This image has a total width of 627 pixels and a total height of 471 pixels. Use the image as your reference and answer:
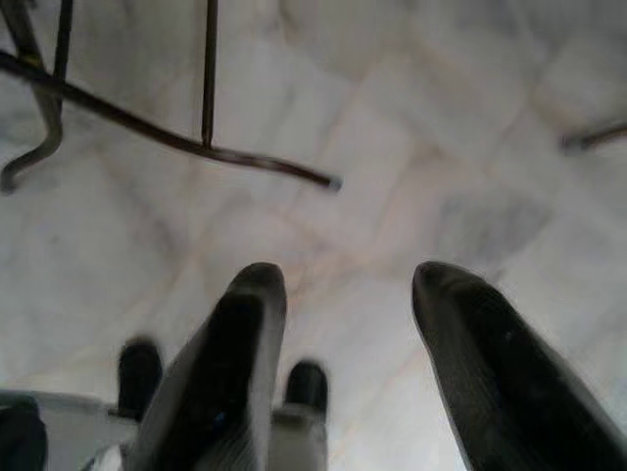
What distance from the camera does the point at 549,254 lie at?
67.9 cm

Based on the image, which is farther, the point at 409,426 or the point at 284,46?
the point at 284,46

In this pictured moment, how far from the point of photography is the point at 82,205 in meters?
0.791

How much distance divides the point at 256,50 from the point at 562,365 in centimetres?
88.0

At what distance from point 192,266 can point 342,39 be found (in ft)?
1.841

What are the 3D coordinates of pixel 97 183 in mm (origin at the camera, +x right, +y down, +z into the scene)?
(-436, -105, 800)

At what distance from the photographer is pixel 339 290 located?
0.682 meters

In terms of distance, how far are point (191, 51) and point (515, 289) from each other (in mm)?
799

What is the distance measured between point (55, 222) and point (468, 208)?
0.802m

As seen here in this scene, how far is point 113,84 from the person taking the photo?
2.804 feet

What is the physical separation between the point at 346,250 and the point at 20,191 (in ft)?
2.278

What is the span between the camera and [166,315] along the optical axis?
2.291ft

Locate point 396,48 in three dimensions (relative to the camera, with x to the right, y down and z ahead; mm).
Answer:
(179, -397, 840)

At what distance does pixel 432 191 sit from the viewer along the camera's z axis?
28.14 inches

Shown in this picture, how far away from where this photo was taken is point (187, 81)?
83.6cm

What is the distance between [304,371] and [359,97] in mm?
530

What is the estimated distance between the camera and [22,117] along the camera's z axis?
2.805 ft

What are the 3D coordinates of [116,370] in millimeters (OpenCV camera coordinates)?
(-341, 235, 686)

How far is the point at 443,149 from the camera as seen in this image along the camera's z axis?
75.3 cm

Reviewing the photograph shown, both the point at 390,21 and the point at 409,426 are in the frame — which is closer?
the point at 409,426
